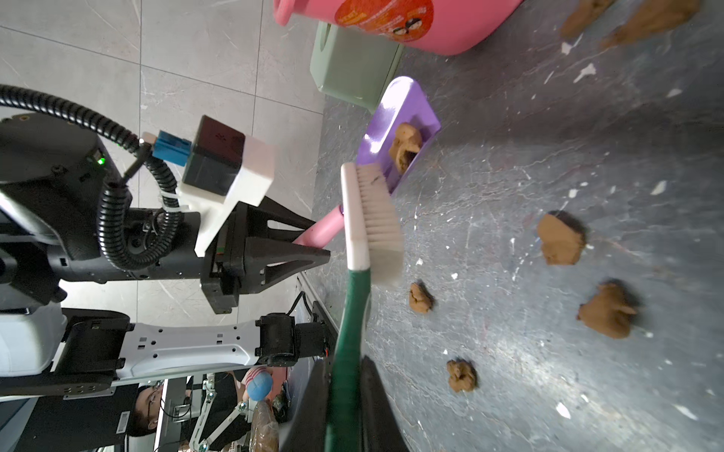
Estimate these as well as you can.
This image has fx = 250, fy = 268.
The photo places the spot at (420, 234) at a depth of 299 mm.
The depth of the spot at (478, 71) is 239 mm.
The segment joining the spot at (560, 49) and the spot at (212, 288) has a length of 297 mm.
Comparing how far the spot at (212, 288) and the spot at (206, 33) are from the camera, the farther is the spot at (206, 33).
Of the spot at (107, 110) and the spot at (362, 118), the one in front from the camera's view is the spot at (362, 118).
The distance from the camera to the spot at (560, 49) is 178 mm.
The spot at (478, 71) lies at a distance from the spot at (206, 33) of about 678 mm.
